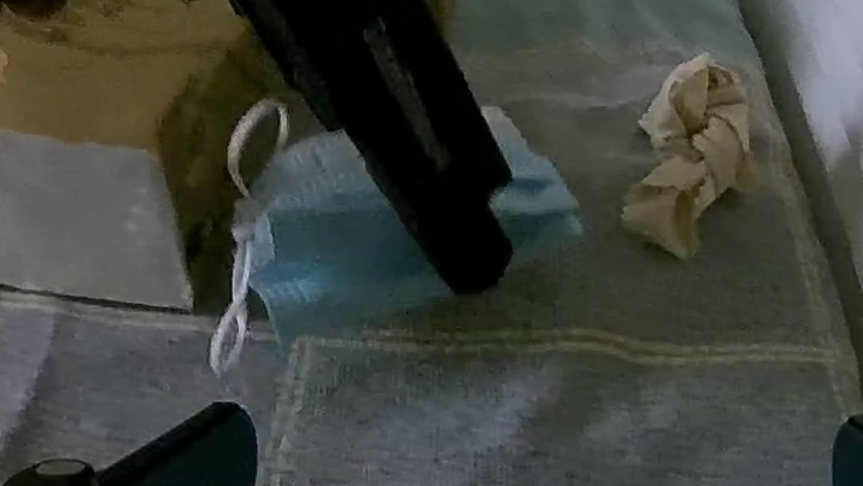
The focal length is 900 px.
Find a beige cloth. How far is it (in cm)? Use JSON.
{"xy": [696, 119], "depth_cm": 27.5}
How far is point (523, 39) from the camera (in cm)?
36.0
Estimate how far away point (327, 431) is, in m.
0.21
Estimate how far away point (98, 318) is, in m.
0.23
